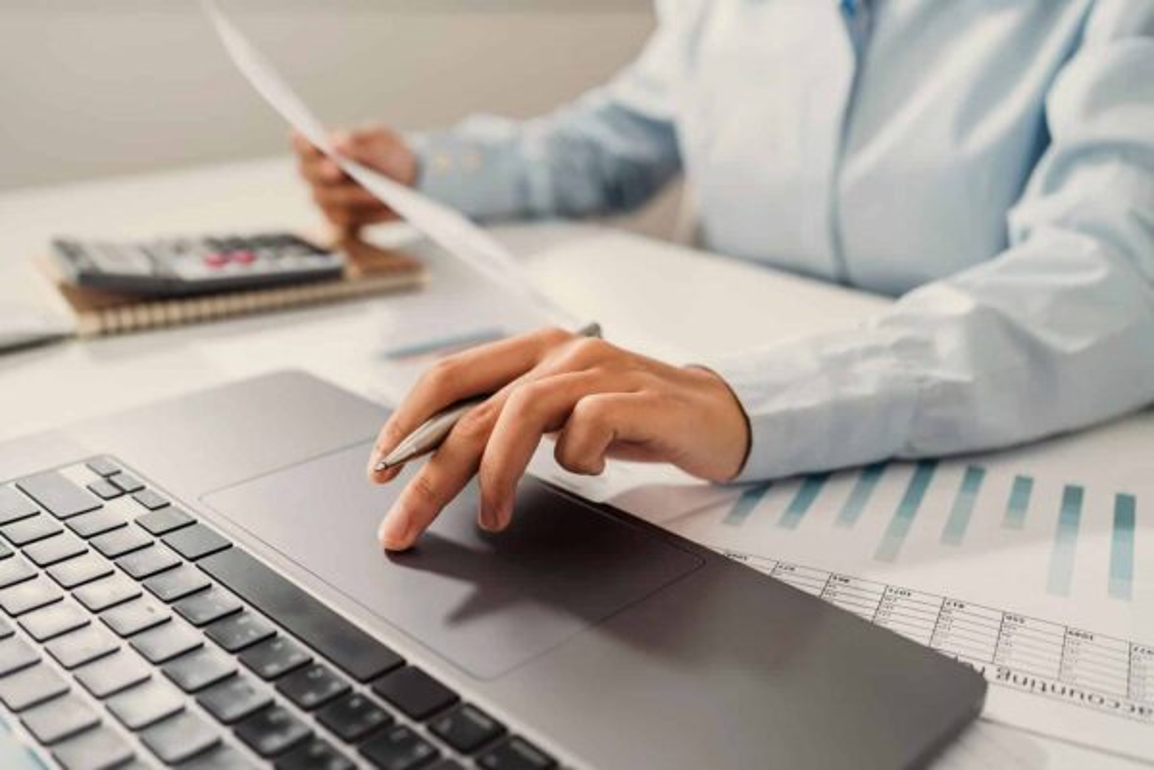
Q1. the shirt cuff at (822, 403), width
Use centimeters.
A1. 6.8 cm

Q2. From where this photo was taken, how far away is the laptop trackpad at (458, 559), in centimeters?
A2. 55.1 cm

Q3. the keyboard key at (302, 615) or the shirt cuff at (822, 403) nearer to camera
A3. the keyboard key

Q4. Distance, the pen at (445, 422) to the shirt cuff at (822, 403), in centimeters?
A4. 15.7 cm

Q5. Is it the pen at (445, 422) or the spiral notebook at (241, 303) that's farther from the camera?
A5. the spiral notebook

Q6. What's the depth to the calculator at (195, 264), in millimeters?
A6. 815 mm

